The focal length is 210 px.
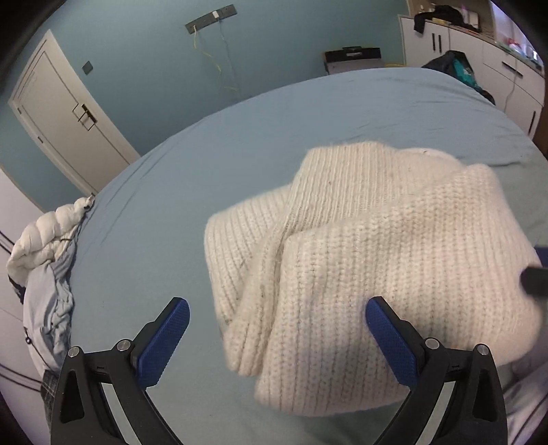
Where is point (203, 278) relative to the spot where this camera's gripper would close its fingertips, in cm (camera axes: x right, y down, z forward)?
(-11.2, 3.1, 17.3)

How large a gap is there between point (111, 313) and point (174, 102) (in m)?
1.544

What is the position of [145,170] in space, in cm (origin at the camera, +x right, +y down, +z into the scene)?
(-46.0, -22.6, 60.2)

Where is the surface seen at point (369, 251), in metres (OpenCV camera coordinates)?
(0.065, 0.012, 0.139)

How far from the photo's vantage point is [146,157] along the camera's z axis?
26.11 inches

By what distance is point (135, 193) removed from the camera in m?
0.539

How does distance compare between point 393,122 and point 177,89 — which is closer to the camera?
point 393,122

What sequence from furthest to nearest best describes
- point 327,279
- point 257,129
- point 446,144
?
point 257,129 → point 446,144 → point 327,279

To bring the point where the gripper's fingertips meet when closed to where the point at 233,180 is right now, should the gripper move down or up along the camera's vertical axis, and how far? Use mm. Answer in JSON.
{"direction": "up", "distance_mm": 142}

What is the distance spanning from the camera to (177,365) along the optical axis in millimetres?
241

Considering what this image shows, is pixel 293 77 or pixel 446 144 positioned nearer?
pixel 446 144

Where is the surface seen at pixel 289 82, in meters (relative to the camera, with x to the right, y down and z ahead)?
(0.088, -1.131, 1.263)

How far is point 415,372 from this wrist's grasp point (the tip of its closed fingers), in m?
0.094

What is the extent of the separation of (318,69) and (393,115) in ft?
4.168

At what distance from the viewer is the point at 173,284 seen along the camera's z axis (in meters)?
0.317

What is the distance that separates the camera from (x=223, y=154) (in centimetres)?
46.4

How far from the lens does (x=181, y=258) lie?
339 mm

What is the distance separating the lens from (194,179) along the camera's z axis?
1.475 ft

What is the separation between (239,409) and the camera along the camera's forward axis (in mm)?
191

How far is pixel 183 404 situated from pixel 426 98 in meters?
0.826

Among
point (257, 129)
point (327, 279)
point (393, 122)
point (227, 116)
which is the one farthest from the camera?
point (227, 116)

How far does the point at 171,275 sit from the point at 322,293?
0.288 metres

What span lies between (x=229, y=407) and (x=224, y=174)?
0.415 metres

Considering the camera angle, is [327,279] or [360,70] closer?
[327,279]

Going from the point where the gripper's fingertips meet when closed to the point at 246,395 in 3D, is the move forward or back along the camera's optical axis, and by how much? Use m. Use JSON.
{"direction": "forward", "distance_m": 0.069}

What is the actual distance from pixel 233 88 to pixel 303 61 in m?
0.554

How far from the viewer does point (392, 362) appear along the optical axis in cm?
7.7
